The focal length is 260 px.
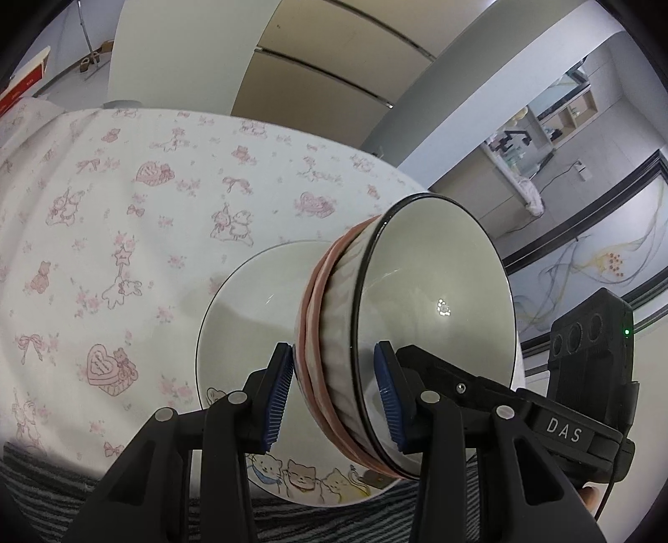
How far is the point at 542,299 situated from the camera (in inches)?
54.15

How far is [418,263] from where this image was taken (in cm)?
14.3

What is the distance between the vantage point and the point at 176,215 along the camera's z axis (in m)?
0.202

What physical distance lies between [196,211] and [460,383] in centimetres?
24.9

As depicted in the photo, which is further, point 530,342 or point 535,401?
point 530,342

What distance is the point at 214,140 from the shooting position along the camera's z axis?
26.2 centimetres

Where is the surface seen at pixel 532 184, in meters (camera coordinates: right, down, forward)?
(1.335, -0.651, 1.248)

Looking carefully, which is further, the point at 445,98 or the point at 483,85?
the point at 445,98

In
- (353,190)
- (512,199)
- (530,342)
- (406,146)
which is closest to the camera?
(353,190)

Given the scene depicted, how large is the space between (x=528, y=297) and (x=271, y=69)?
202.1cm

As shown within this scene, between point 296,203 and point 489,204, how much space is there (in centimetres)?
141.2

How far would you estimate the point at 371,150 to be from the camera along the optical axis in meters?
1.317

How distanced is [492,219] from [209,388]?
173.9 centimetres

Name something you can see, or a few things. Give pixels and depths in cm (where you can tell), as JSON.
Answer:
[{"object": "bowl", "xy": [434, 317], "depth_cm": 15.3}, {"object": "plate", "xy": [250, 309]}, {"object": "tablecloth", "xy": [125, 217], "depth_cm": 17.1}]

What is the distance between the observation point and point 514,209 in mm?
1284

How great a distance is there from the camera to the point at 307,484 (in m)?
0.129

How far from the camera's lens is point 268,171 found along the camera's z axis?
0.283m

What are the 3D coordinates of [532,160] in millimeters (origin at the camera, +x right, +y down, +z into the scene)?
(1509, -918, 1341)
